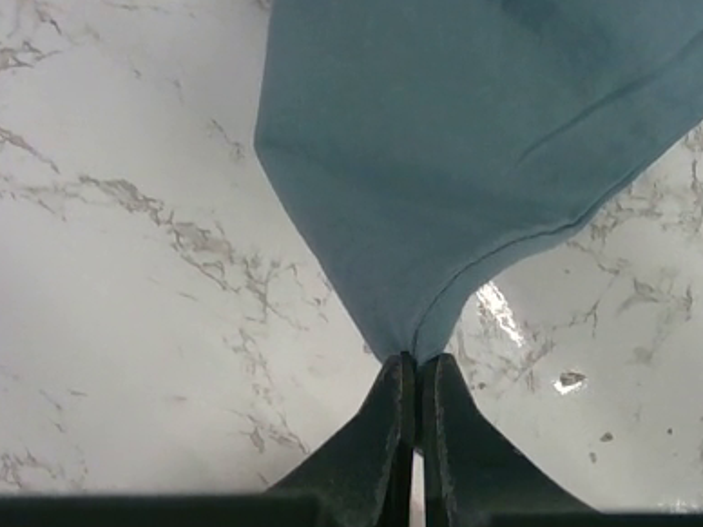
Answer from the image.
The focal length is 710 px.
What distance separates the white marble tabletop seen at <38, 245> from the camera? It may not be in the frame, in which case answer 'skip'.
Around 31 centimetres
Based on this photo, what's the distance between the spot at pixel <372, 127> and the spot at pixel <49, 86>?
Around 13 centimetres
